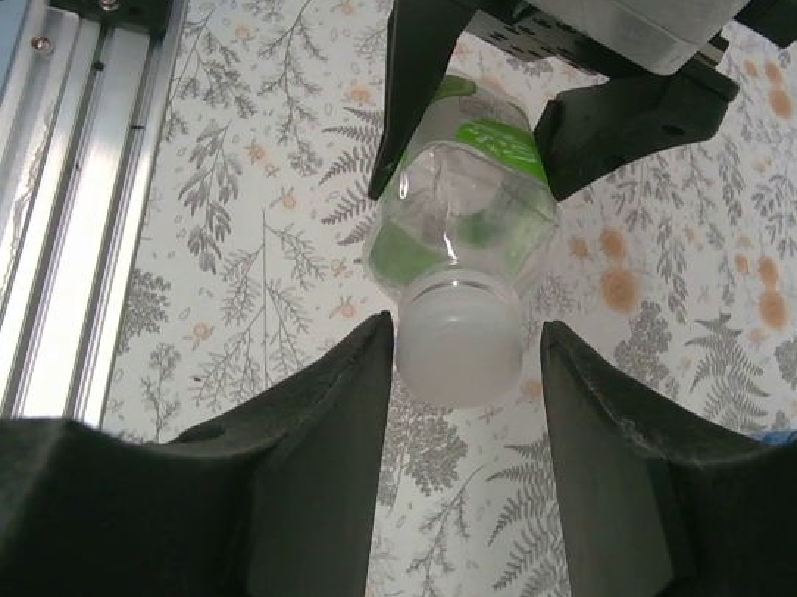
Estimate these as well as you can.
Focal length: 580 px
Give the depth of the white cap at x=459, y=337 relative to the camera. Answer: about 14.3 cm
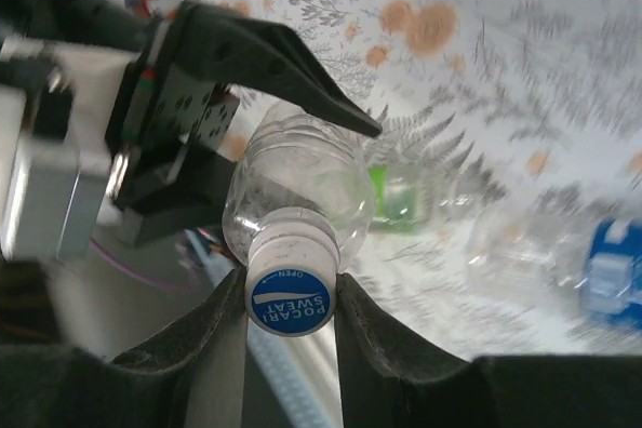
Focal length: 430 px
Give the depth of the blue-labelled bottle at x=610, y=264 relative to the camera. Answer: about 23.3 cm
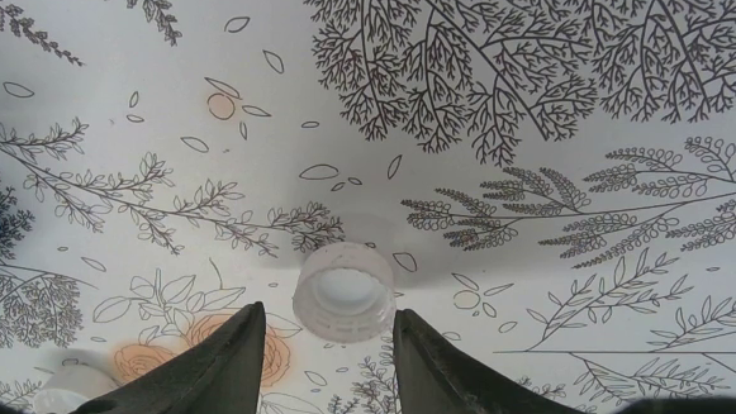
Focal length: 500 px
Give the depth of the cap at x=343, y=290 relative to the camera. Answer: about 15.2 cm
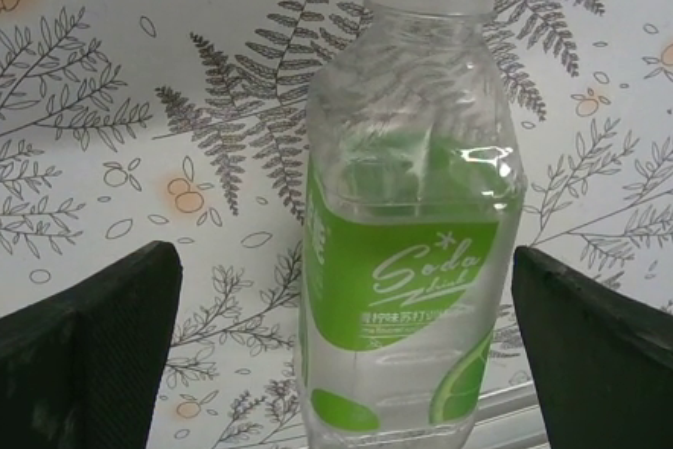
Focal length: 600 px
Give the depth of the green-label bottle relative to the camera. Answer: about 14.7 cm
